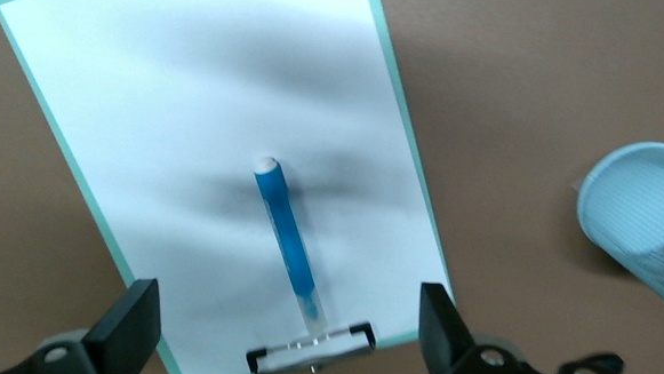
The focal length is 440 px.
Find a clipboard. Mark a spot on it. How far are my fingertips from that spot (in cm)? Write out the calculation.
Where the fingertips would meet: at (293, 293), depth ≈ 16.4 cm
Clipboard: at (161, 96), depth ≈ 27.7 cm
Forward = object depth - fingertip depth = 27.7 - 16.4 = 11.3 cm
Right of the fingertips ≈ -9.0 cm
Down from the fingertips ≈ -8.2 cm
Distance = √(forward² + right² + down²) = √(11.3² + (-9.0)² + (-8.2)²) = 16.6 cm
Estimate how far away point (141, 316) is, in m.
0.134
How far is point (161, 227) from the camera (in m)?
0.301
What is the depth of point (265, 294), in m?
0.315
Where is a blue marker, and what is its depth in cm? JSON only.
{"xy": [287, 246], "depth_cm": 29.4}
